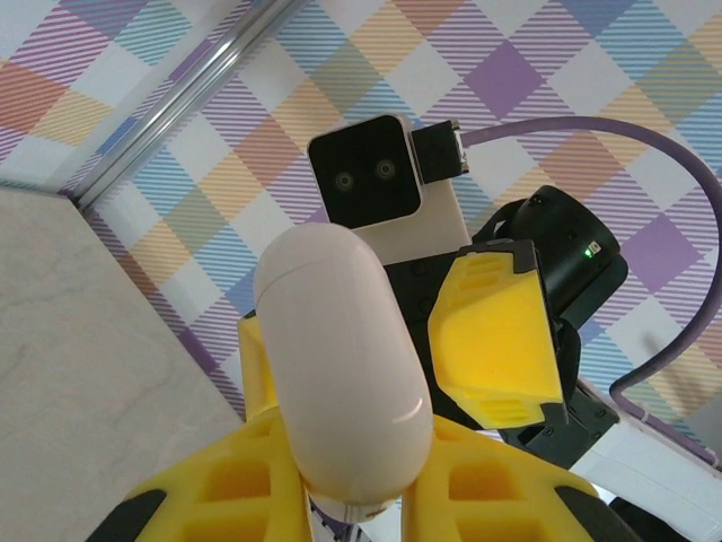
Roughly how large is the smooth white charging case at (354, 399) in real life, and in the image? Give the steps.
Actual size ≈ 4.4 cm
Opposite edges: (303, 224), (385, 506)
Size in the image = √((385 - 303)² + (506 - 224)²) = 294 px
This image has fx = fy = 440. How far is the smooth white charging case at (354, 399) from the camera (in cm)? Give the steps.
Depth = focal length · actual size / size in the image = 440 · 4.4 / 294 = 6.6 cm
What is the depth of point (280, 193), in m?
0.75
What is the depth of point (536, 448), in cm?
25.2
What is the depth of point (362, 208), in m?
0.19
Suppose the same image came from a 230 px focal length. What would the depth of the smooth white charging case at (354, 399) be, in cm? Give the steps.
Depth = focal length · actual size / size in the image = 230 · 4.4 / 294 = 3.4 cm
